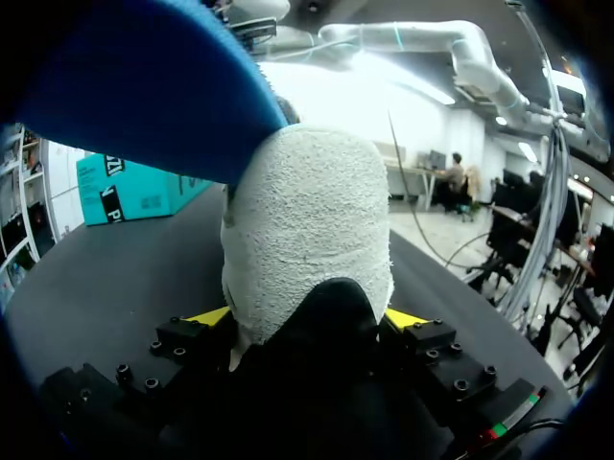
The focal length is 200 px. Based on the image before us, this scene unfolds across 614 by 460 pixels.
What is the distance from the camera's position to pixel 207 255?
0.208 metres

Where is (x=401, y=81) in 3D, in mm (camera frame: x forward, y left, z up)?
(2781, -1816, 2979)

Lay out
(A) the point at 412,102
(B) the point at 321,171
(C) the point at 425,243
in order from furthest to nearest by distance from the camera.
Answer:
(A) the point at 412,102, (C) the point at 425,243, (B) the point at 321,171

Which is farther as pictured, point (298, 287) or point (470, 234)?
point (470, 234)

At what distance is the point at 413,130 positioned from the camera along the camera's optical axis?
3300 mm

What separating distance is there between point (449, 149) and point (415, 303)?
522.9 cm

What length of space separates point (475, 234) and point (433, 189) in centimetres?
129.0

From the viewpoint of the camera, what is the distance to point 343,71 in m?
2.544

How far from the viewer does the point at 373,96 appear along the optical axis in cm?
284.9

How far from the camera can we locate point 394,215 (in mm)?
2893

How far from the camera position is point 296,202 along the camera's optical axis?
6.6cm

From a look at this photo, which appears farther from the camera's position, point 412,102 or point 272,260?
point 412,102

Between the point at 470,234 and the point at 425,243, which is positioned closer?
the point at 425,243

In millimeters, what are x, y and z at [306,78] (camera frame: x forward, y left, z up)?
(2487, 22, 2472)

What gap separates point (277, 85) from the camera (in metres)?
2.436

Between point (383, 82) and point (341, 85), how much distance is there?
0.905 meters

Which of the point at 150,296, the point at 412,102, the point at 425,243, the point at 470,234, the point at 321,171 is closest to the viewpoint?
the point at 321,171

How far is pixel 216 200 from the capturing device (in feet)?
1.369

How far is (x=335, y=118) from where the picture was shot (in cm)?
288.0

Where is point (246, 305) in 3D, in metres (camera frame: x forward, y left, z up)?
(0.073, 0.024, -0.027)

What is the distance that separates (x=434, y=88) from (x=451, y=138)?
1.419 m

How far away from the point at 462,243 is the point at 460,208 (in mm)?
1478
